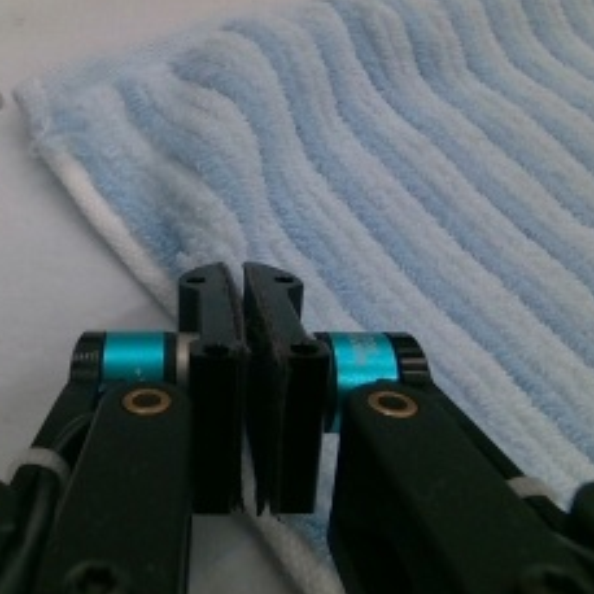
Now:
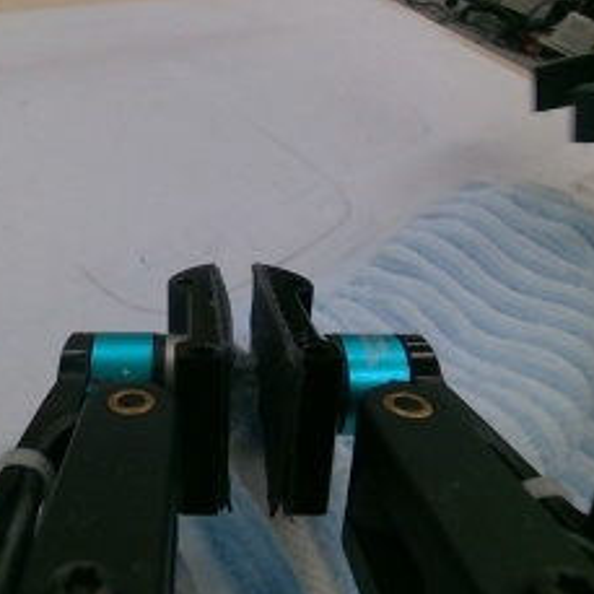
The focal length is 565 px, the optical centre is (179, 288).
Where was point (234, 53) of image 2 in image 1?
out of view
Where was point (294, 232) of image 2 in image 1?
out of view
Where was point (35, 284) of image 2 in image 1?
hidden
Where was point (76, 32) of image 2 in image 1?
out of view
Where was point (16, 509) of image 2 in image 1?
on the gripper
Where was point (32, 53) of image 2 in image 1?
out of view
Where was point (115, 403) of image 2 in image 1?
on the gripper
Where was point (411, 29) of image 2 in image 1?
out of view
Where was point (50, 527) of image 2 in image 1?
on the gripper
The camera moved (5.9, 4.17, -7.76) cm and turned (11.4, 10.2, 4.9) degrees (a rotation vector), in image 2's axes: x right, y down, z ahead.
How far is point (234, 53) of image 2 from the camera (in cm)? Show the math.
In image 1: out of view, so can't triangulate
Depth by eye ≈ 36.7 cm
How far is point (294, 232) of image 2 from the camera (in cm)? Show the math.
In image 1: out of view, so can't triangulate
Depth by eye ≈ 24.4 cm
